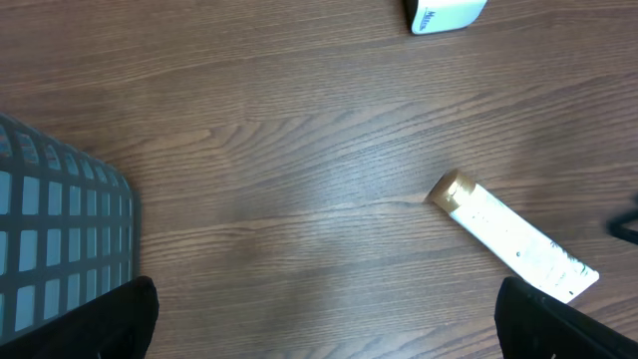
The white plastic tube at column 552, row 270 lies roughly 37 centimeters from the fingertips.
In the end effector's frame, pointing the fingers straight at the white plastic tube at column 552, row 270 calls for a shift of 25 centimeters right and 17 centimeters down.
